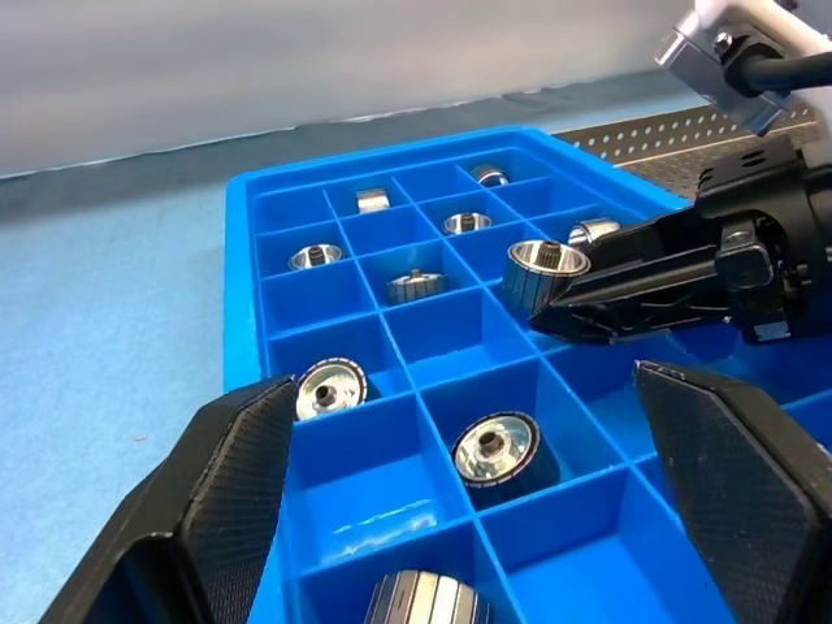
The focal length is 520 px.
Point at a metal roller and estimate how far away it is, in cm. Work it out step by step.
Position in the image: (411, 597)
Edges: (372, 597), (481, 597)
Apparent size = 481 - 372 = 109 px
True size: about 2.9 cm
Distance = focal length * true size / apparent size = 520 * 2.9 / 109 = 13.8 cm
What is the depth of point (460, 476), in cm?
17.3
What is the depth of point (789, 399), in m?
0.195
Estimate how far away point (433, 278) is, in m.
0.268
